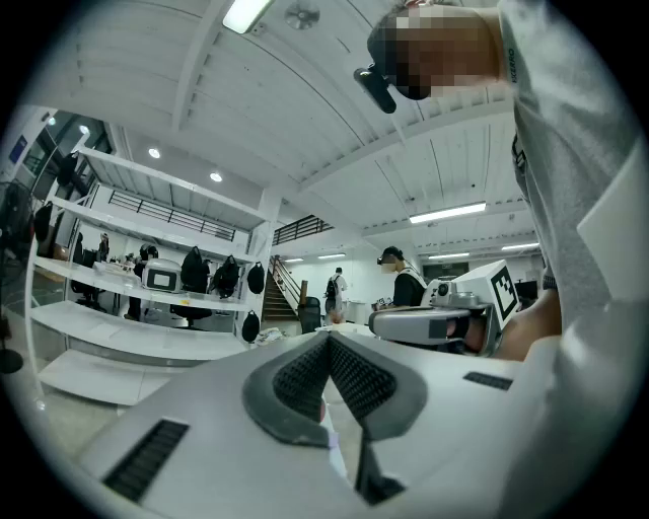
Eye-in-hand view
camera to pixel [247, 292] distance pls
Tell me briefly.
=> 5 feet from the camera.
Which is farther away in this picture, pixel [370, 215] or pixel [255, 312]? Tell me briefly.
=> That would be pixel [370, 215].
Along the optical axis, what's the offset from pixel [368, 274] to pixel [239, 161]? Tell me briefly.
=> About -9 feet.
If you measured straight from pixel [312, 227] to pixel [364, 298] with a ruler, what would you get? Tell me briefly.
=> That's roughly 9 feet.
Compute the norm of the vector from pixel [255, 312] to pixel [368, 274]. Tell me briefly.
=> Estimated: 13 feet.
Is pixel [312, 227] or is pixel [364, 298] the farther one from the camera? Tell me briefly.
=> Pixel [312, 227], it's more distant.
